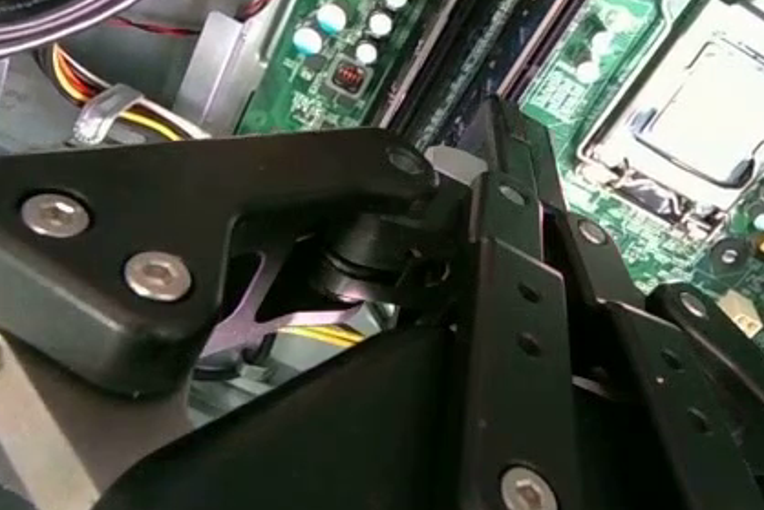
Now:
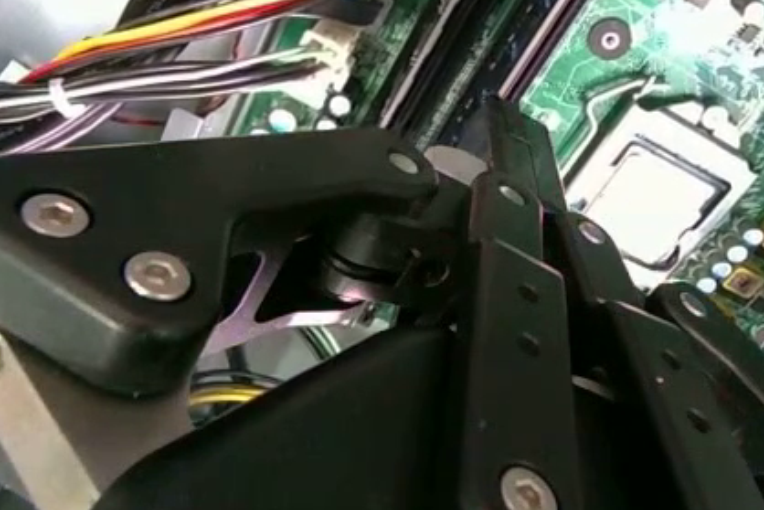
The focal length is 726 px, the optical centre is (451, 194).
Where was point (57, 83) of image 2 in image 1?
out of view
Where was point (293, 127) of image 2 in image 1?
[342, 27]
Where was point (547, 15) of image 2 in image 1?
out of view
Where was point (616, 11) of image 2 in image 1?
out of view
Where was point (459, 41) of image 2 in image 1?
out of view
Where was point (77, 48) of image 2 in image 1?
out of view
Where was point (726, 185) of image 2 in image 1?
out of view
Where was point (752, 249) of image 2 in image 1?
out of view
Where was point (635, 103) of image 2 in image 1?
out of view
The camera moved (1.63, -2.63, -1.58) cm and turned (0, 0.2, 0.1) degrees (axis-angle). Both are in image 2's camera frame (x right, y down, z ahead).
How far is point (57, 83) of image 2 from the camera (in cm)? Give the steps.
In image 1: out of view, so can't triangulate
Depth by eye ≈ 15.6 cm
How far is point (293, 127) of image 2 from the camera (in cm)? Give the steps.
In image 1: (342, 27)
Lens distortion: small
Corrected for the turn = (342, 27) rotated by (0, -0.2, -0.1) degrees = (339, 27)
Shift in y = 27 − 127 = -100 px
Pixels from centre = 27 − 194 = -167 px
Depth = (focal length × move down − pixels from centre × move ahead) / shift = (726 × (-2.63) − (-167) × (-1.58)) / (-100) = (-1909.38 − 263.86) / (-100) = -2173.24 / (-100) = 21.7 cm
